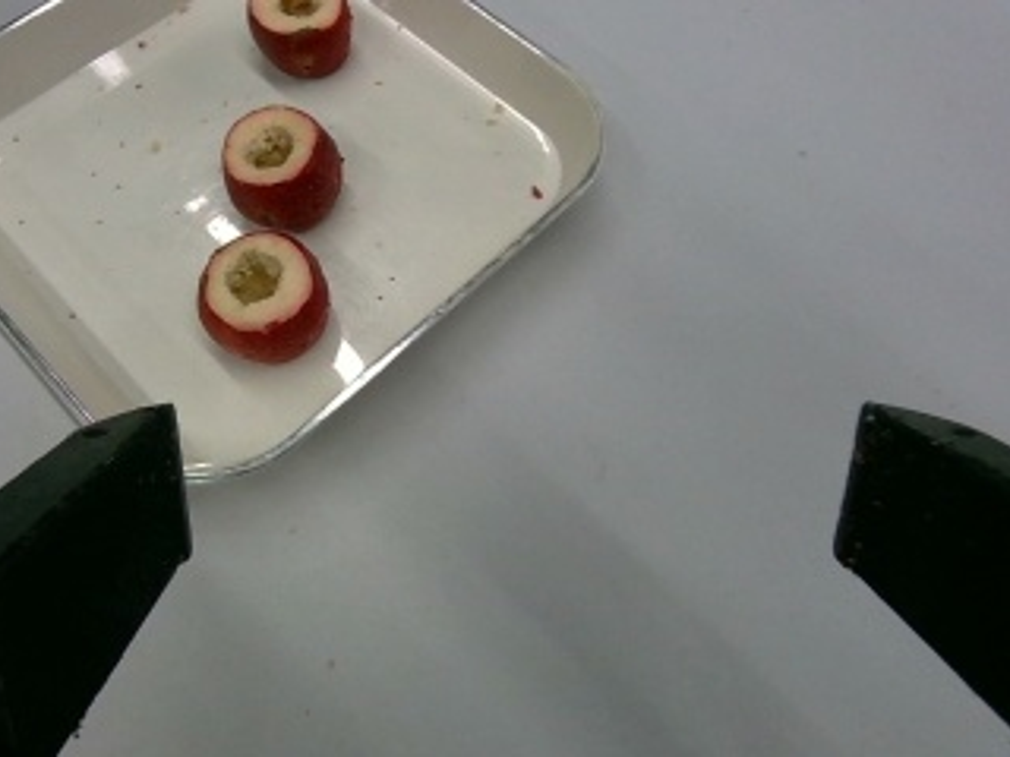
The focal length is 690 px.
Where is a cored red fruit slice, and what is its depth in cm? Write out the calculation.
Position in the image: (263, 304)
Edge pixels: (265, 231), (265, 361)
Apparent span = 361 − 231 = 130 px
Actual span ≈ 3.0 cm
Depth = focal length × actual span / apparent span = 690 × 3.0 / 130 = 15.9 cm
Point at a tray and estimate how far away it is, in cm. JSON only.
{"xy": [52, 137], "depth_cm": 19.6}
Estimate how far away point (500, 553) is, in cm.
15.6
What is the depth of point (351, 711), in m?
0.143
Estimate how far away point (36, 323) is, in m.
0.171
